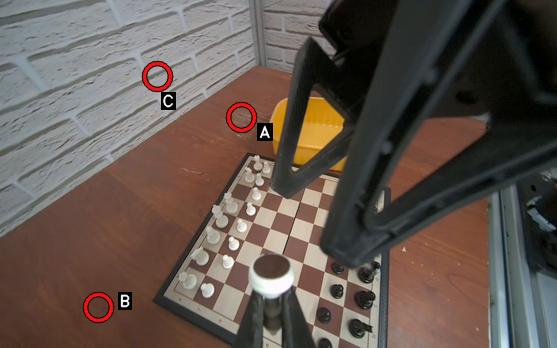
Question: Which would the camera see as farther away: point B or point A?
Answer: Looks like point A.

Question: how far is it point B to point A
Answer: Just about 17.9 inches.

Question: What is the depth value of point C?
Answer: 19.2 inches or so.

